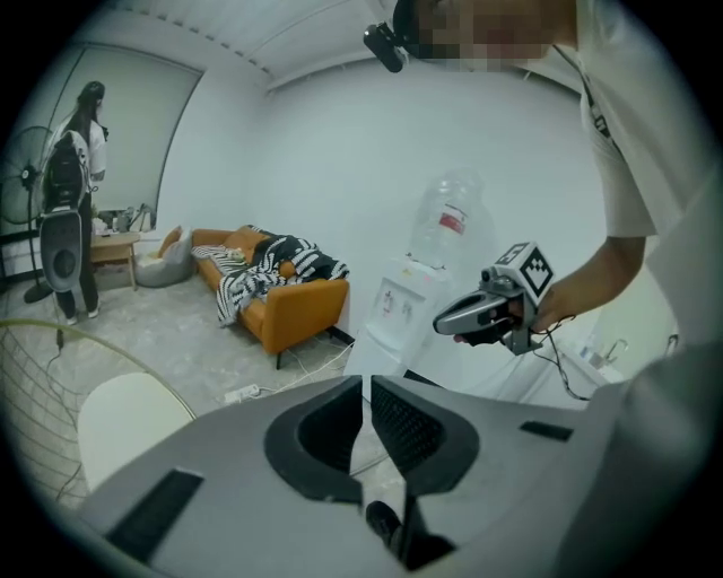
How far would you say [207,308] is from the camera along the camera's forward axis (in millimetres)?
1176

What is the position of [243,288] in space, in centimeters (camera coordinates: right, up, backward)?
(-74.9, 0.0, -93.1)

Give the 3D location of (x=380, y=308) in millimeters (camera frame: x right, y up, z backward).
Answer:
(89, -113, -931)

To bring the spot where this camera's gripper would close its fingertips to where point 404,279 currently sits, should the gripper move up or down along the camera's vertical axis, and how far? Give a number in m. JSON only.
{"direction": "up", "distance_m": 0.097}

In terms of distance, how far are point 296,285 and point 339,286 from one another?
0.387 meters

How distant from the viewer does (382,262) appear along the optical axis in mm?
1243

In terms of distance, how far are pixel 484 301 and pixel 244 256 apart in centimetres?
175.9

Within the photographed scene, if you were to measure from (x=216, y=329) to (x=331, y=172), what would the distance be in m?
1.592

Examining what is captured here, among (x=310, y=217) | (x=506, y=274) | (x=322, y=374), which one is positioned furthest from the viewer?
(x=310, y=217)

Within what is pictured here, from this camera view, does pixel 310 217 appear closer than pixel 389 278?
No

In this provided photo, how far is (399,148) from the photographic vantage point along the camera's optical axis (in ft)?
3.424

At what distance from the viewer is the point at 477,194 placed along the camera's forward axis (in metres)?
0.709

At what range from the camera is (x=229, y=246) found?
155.3cm

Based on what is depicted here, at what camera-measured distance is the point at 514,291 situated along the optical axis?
0.183m

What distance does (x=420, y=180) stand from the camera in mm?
1028

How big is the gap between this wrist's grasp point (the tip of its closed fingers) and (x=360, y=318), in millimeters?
1296

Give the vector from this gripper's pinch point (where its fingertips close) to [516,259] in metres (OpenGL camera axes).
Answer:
(0.202, 0.094, -0.077)

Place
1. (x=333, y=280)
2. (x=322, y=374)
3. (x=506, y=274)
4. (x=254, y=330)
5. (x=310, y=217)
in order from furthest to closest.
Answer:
1. (x=310, y=217)
2. (x=333, y=280)
3. (x=322, y=374)
4. (x=254, y=330)
5. (x=506, y=274)

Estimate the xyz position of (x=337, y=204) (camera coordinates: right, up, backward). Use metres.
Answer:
(-0.224, 0.700, -1.330)

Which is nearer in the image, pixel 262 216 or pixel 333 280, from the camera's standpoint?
pixel 333 280

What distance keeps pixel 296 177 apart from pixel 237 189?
129.5cm

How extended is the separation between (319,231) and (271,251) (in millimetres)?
464

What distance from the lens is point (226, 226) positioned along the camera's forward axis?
2122 millimetres

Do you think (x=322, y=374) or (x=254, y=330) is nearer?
(x=254, y=330)

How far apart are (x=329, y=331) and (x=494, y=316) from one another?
1.480 metres

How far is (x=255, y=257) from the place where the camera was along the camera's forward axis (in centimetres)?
124.4

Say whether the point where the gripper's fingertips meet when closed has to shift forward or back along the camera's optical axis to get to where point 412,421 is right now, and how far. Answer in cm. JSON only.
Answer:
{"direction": "back", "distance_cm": 4.8}
